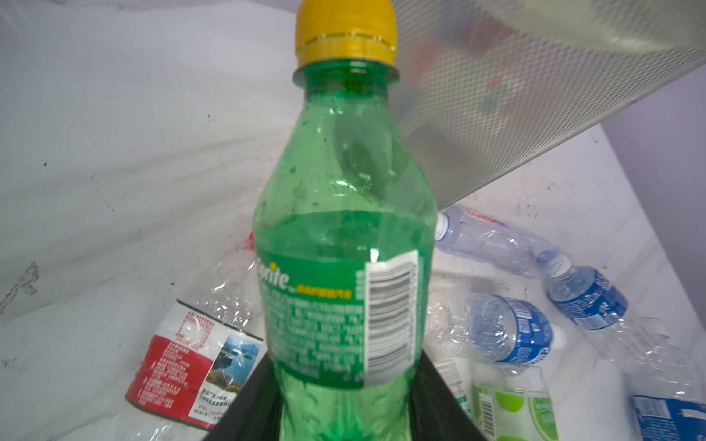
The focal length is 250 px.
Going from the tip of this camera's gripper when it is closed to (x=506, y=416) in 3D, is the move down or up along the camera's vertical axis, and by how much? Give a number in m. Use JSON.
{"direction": "down", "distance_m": 0.124}

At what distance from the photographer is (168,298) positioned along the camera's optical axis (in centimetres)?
22.9

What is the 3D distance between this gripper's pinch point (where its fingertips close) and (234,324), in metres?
0.14

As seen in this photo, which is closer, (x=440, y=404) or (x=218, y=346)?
(x=440, y=404)

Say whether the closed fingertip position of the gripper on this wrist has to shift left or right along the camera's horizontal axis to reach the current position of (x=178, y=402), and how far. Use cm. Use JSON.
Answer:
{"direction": "left", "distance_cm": 11.3}

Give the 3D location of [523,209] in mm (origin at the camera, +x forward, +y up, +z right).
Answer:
(406, 11, 291)

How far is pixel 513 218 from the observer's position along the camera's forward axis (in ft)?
1.29

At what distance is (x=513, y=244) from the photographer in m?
0.30

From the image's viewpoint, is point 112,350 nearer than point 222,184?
Yes

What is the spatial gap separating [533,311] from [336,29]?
1.042 feet

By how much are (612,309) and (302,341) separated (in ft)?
1.36

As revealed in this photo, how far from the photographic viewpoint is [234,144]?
30.0 cm

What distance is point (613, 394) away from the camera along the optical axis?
32.7cm

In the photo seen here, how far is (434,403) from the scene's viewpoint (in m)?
0.07

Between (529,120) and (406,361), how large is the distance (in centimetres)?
17.3

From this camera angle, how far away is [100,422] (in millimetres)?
190

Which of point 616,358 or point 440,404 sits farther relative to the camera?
point 616,358

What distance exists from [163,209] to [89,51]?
8.37 inches

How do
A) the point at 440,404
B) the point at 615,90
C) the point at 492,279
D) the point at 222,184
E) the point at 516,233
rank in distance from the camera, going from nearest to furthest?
the point at 440,404 < the point at 615,90 < the point at 222,184 < the point at 516,233 < the point at 492,279

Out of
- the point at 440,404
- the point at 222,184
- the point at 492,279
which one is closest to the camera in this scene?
the point at 440,404

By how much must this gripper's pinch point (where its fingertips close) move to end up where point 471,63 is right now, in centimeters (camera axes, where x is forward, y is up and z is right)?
(5.6, 13.8, 7.7)

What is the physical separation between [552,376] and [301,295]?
1.332ft

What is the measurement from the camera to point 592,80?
0.438ft

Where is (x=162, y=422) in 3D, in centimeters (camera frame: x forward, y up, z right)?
(16.1, -12.5, -12.0)

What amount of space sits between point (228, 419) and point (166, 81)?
14.55 inches

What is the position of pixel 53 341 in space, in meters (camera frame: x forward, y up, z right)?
(0.198, -0.094, -0.235)

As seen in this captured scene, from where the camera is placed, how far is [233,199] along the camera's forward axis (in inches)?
10.91
